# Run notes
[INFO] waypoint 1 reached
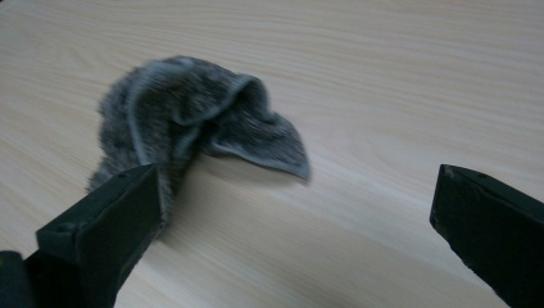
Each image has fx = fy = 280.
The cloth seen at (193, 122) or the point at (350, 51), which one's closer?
The cloth seen at (193, 122), it seems.
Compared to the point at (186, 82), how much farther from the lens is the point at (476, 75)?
About 4.4 cm.
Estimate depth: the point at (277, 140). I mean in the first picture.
The depth is 20.3 cm.
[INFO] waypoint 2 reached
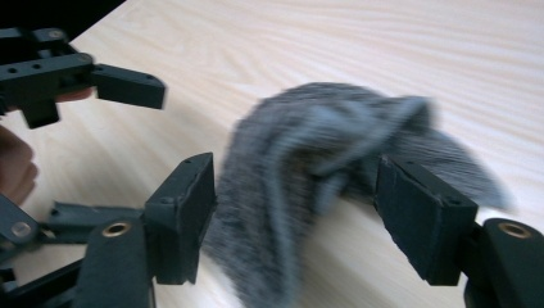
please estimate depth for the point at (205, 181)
It's 8.9 cm away.
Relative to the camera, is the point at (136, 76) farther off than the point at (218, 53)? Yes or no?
No.
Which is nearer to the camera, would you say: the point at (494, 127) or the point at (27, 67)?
The point at (27, 67), I think.
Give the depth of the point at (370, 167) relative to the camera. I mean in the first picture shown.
Estimated at 18.5 cm.
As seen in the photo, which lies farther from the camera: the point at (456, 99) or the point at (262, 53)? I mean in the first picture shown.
The point at (262, 53).
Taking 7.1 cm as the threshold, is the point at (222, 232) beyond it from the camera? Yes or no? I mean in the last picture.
Yes.
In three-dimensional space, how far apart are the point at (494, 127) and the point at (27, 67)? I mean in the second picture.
roughly 27.8 cm
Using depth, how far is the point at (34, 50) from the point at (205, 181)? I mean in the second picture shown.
They're about 16.0 cm apart.
